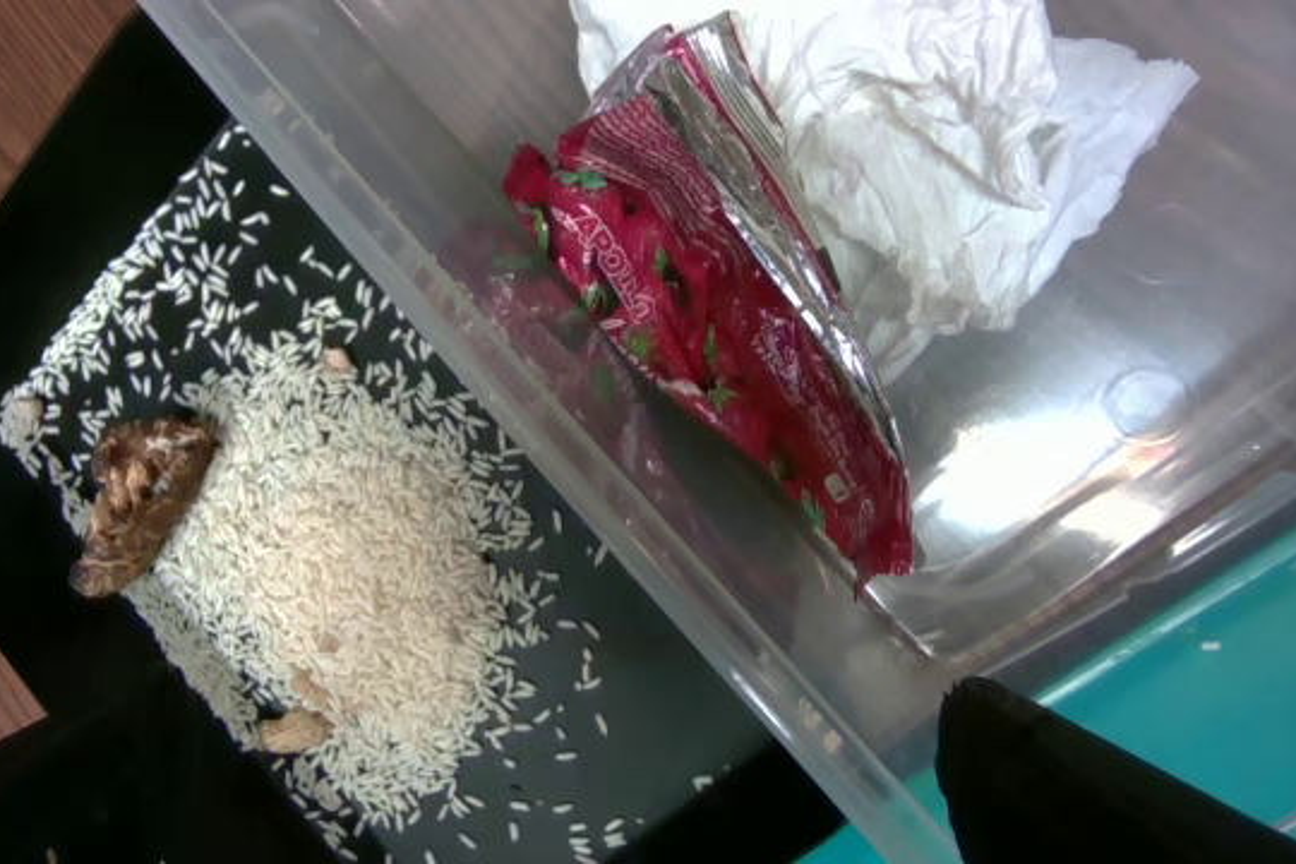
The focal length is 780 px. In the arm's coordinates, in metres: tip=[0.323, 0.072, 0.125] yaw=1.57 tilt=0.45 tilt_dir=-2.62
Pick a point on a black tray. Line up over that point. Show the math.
Black tray: at (145, 116)
Going straight down, the gripper lands at: (673, 523)
Gap right in the image ≈ -0.154 m
Gap up in the image ≈ 0.116 m
Image right, in the arm's axes = (cos(yaw), sin(yaw)) = (cos(1.57), sin(1.57)) = (0.001, 1.000)
Image up, in the arm's axes = (-sin(yaw), cos(yaw)) = (-1.000, 0.001)
Move = gap right × image right + gap up × image up = -0.154 × (0.001, 1.000) + 0.116 × (-1.000, 0.001) = (-0.116, -0.154) m
New position = tip + move = (0.323, 0.072) + (-0.116, -0.154) = (0.207, -0.082) m
Length of the move = √((-0.116)² + (-0.154)²) = 0.193 m
Lined up before moving (within 0.02 m)? 0.193 ≥ 0.02, so no
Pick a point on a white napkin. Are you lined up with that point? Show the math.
White napkin: at (970, 123)
Going straight down, the gripper lands at: (673, 523)
Gap right in the image ≈ 0.065 m
Gap up in the image ≈ 0.095 m
Image right, in the arm's axes = (cos(yaw), sin(yaw)) = (cos(1.57), sin(1.57)) = (0.001, 1.000)
Image up, in the arm's axes = (-sin(yaw), cos(yaw)) = (-1.000, 0.001)
Move = gap right × image right + gap up × image up = 0.065 × (0.001, 1.000) + 0.095 × (-1.000, 0.001) = (-0.095, 0.065) m
New position = tip + move = (0.323, 0.072) + (-0.095, 0.065) = (0.228, 0.137) m
Length of the move = √((-0.095)² + 0.065²) = 0.115 m
Lined up (within 0.02 m)? 0.115 ≥ 0.02, so no
